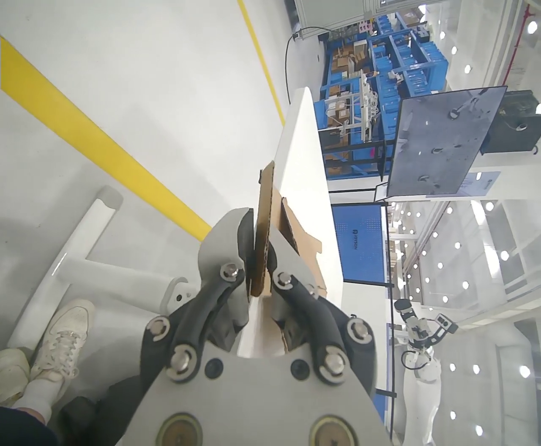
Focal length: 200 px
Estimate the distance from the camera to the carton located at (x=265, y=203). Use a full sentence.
The distance from the camera to the carton located at (x=265, y=203) comes out to 0.133 metres.

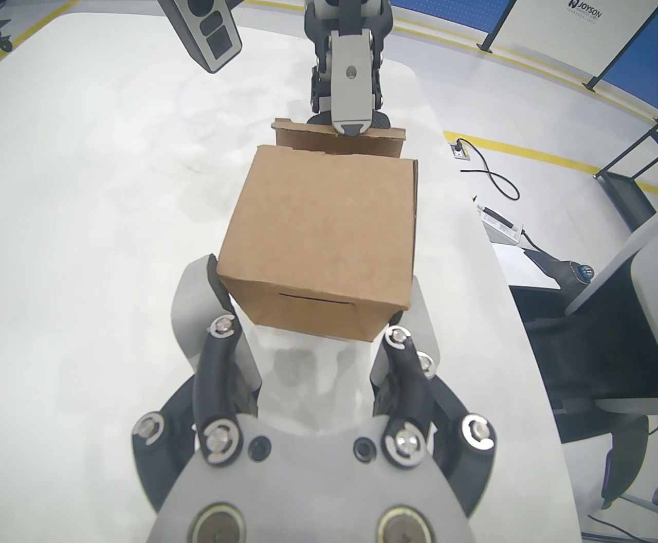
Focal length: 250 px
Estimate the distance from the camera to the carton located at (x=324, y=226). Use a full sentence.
The distance from the camera to the carton located at (x=324, y=226) comes out to 0.109 metres.

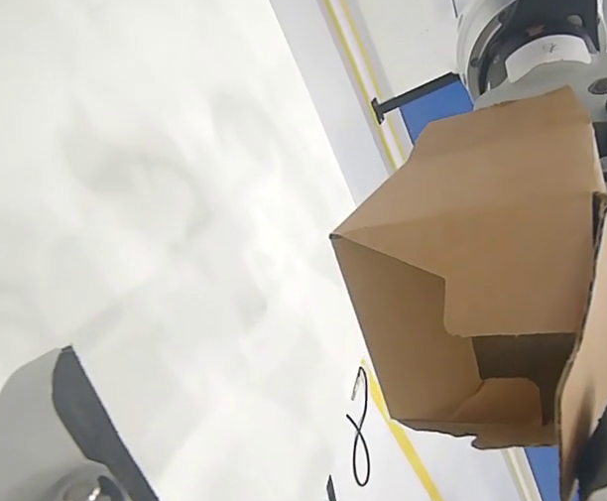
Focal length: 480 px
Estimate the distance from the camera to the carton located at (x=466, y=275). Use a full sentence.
The distance from the camera to the carton located at (x=466, y=275) comes out to 0.128 metres.

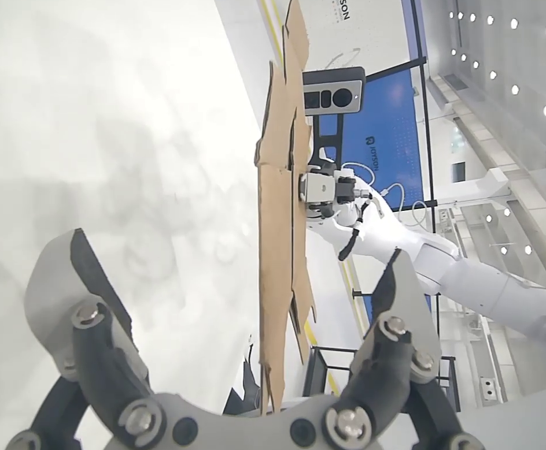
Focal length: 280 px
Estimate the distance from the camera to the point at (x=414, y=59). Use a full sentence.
The distance from the camera to the point at (x=414, y=59) comes out to 2.505 metres.

